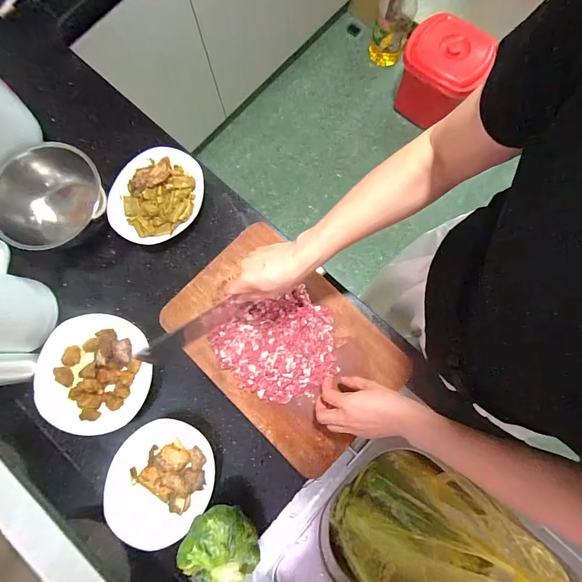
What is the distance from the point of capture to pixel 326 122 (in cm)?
150.5

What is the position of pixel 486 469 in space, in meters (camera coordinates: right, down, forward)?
(0.217, 0.198, 0.374)

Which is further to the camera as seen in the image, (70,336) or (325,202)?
(325,202)

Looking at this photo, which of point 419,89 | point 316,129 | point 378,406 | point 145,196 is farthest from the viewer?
point 316,129

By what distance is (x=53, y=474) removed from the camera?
0.531 metres

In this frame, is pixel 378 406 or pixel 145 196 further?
pixel 145 196

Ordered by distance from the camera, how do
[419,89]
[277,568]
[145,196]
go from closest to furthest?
[277,568], [145,196], [419,89]

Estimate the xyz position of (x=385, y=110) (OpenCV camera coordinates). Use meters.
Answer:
(0.424, -0.812, 1.521)

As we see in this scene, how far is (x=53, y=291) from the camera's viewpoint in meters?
0.621

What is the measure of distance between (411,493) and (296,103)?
150.9 centimetres

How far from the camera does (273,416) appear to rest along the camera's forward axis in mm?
570

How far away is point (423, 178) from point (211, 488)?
568 mm

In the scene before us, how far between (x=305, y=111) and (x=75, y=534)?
1583 millimetres

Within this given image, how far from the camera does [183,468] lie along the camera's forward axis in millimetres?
558

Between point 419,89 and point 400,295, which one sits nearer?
point 400,295

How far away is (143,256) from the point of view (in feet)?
2.109

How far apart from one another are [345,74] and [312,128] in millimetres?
299

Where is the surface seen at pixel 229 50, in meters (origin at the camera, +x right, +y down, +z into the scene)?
(-0.262, -1.022, 1.438)

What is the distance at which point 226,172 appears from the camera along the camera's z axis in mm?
1440

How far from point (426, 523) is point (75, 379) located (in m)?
0.638

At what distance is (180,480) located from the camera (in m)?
0.550

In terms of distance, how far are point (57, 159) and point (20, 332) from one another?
12.32 inches

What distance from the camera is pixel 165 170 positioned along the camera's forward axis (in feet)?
2.098
